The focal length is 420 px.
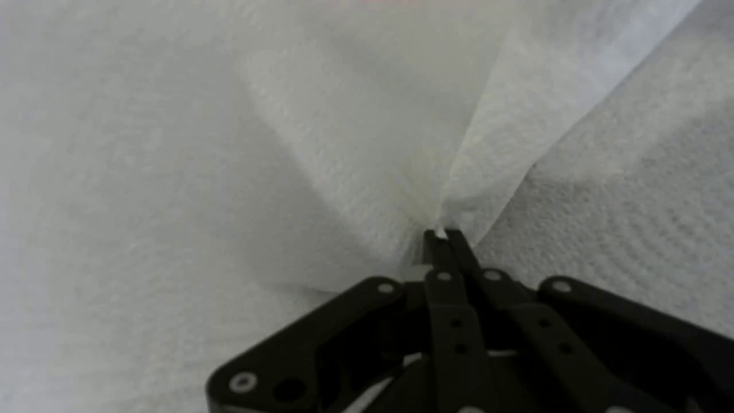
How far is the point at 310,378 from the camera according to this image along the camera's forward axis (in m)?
0.088

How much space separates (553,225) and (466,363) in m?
0.133

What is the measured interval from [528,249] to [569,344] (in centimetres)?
11.0

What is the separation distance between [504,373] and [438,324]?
0.056 feet

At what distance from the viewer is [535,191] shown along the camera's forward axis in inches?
7.68

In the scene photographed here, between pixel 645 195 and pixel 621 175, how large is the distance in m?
0.014

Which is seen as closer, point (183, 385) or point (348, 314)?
point (348, 314)

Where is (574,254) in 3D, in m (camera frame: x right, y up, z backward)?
(0.095, -0.021, -0.195)

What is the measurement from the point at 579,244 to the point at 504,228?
3.6 cm

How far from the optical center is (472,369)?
3.17 inches

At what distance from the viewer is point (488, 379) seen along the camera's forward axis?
0.077m

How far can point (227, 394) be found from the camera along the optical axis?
81 millimetres

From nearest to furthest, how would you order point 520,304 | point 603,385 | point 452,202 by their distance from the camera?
point 603,385, point 520,304, point 452,202

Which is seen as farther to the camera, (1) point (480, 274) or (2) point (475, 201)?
(2) point (475, 201)

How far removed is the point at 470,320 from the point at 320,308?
38 mm

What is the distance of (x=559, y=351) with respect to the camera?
8.8 cm

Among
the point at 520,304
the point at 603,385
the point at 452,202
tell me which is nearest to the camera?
the point at 603,385

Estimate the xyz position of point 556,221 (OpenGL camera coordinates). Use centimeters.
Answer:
(8.8, -0.6, -19.6)

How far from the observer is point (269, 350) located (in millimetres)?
94

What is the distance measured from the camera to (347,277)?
21.2 centimetres

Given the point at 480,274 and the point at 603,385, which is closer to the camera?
the point at 603,385

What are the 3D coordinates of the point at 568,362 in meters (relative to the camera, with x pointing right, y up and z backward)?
(0.040, -0.030, -0.083)

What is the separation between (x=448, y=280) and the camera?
125mm
